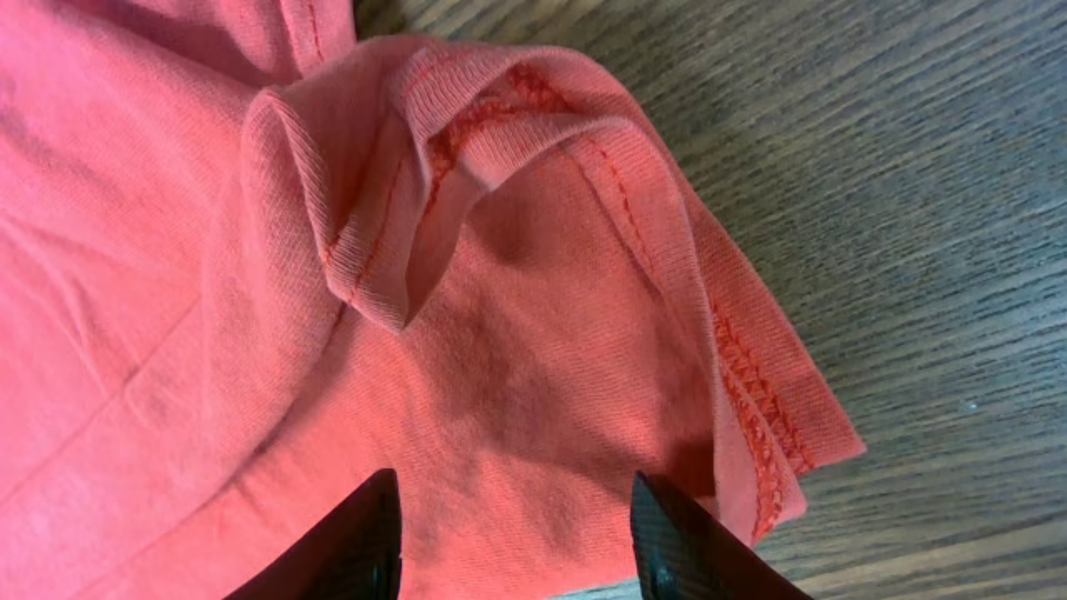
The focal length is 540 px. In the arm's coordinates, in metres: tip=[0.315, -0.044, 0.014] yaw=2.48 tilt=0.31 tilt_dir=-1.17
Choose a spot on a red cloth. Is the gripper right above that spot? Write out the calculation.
Red cloth: at (372, 260)
Where the gripper would land: (558, 431)
Error right in the picture ≈ -0.029 m
Error up in the picture ≈ 0.039 m
Picture right, in the arm's axes = (cos(yaw), sin(yaw)) = (cos(2.48), sin(2.48)) = (-0.789, 0.614)
Picture up, in the arm's axes = (-sin(yaw), cos(yaw)) = (-0.614, -0.789)
Move = error right × picture right + error up × picture up = -0.029 × (-0.789, 0.614) + 0.039 × (-0.614, -0.789) = (-0.001, -0.049) m
Target = tip + move = (0.315, -0.044) + (-0.001, -0.049) = (0.314, -0.093) m
Distance to move = √((-0.001)² + (-0.049)²) = 0.049 m
Lined up (within 0.02 m)? 0.049 ≥ 0.02, so no
